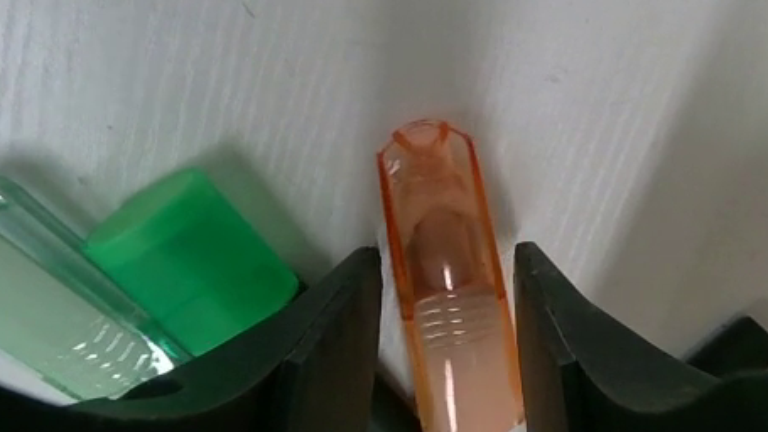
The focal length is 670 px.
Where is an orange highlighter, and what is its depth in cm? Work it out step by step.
Position in the image: (443, 248)
Opposite edges: (398, 291), (501, 273)
Apparent span = sqrt((501 - 398)^2 + (291 - 273)^2) = 105 px
Physical span ≈ 2.2 cm
Distance = focal length * physical span / apparent span = 670 * 2.2 / 105 = 14.0 cm
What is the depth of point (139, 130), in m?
0.127
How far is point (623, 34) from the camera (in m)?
0.143
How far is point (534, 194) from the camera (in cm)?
15.4
